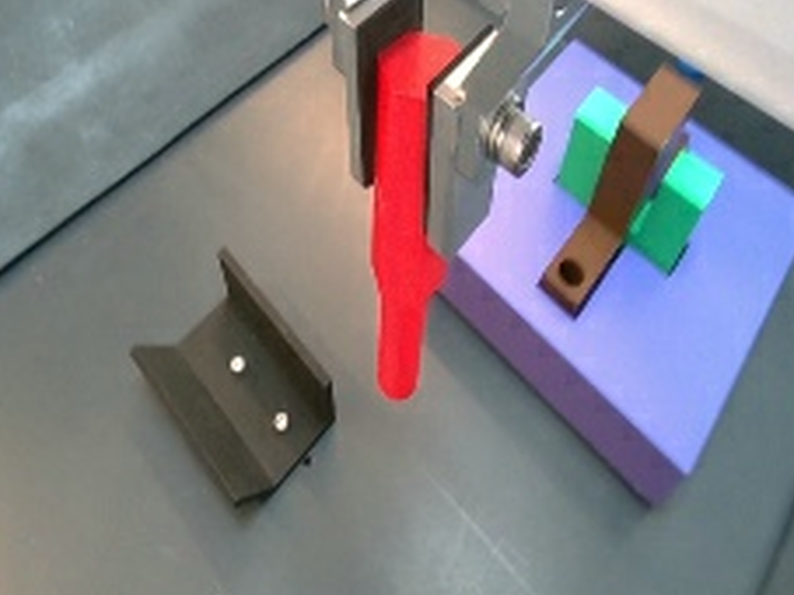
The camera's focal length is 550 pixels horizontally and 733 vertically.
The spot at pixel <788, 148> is 3.3 cm above the table.
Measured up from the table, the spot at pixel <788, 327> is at 0.0 cm.
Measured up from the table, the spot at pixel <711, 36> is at 33.8 cm.
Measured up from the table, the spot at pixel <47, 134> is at 4.1 cm.
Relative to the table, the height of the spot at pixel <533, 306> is 5.3 cm.
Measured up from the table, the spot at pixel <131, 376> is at 0.0 cm.
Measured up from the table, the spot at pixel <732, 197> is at 5.4 cm.
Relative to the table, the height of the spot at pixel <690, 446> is 5.4 cm.
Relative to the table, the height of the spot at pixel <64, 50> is 6.8 cm.
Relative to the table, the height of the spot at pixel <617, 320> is 5.4 cm.
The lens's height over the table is 37.5 cm.
